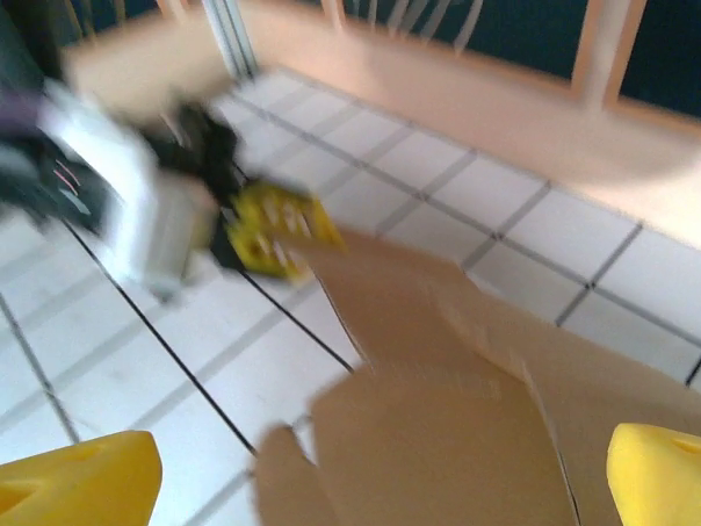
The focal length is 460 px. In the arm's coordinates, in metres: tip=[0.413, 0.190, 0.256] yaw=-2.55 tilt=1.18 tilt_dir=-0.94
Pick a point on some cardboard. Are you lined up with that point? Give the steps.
Cardboard: at (462, 444)
Going straight down, the gripper lands: below the image
Error right in the image ≈ 0.039 m
Error up in the image ≈ 0.093 m
Image right, in the arm's axes = (cos(yaw), sin(yaw)) = (cos(-2.55), sin(-2.55)) = (-0.830, -0.558)
Image up, in the arm's axes = (-sin(yaw), cos(yaw)) = (0.558, -0.830)
Move = error right * image right + error up * image up = 0.039 * (-0.830, -0.558) + 0.093 * (0.558, -0.830) = (0.020, -0.099) m
Target = tip + move = (0.413, 0.190) + (0.020, -0.099) = (0.433, 0.091) m
Distance to move = sqrt(0.020^2 + (-0.099)^2) = 0.101 m
Lined up (within 0.02 m)? 0.101 >= 0.02, so no
